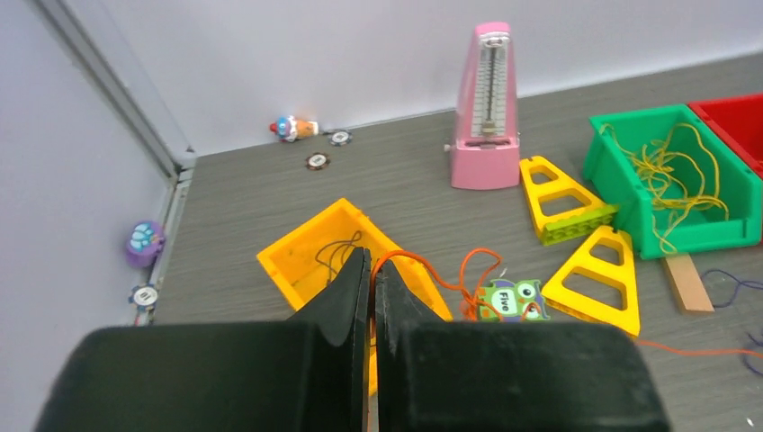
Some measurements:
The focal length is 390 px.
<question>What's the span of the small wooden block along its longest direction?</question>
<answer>65 mm</answer>
